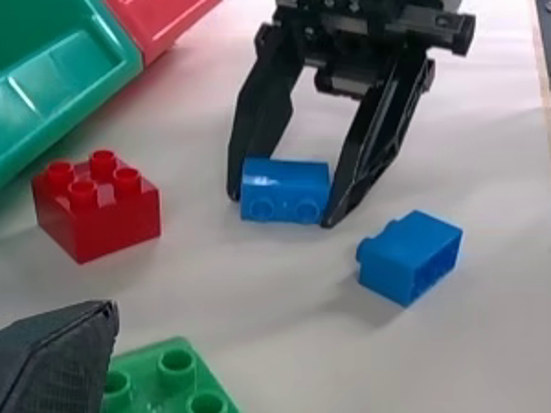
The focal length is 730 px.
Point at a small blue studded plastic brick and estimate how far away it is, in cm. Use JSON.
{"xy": [412, 254], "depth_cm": 22.4}
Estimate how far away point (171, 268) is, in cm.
23.3
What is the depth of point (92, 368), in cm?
9.1
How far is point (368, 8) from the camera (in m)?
0.26
